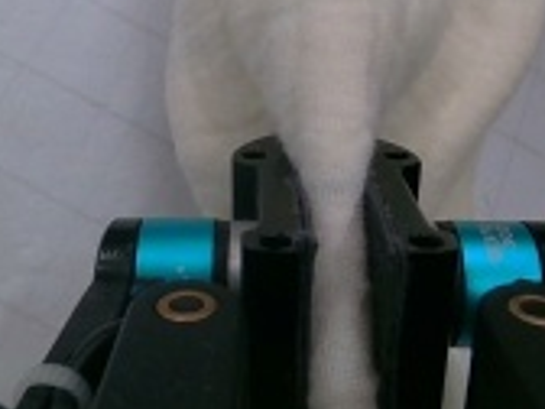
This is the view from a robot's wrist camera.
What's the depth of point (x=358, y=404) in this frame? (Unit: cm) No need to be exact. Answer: 9 centimetres
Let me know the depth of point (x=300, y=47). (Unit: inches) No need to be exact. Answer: 4 inches
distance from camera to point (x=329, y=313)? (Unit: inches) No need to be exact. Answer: 4 inches
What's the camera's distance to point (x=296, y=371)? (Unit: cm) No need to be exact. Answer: 8 centimetres
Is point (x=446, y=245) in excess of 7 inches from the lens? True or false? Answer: false
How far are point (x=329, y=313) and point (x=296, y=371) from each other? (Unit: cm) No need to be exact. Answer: 1 centimetre
